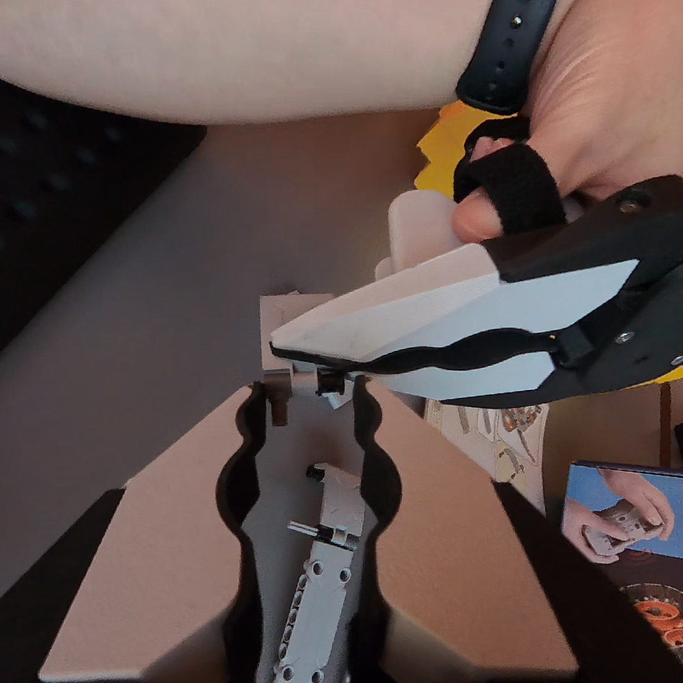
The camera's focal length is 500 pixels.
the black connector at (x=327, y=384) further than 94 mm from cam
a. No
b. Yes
b
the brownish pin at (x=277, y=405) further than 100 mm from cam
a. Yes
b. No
a
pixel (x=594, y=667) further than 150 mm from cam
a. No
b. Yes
a
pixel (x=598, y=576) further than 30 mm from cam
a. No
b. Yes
b
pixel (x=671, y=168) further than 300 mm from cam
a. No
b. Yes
a
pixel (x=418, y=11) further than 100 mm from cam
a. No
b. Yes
b
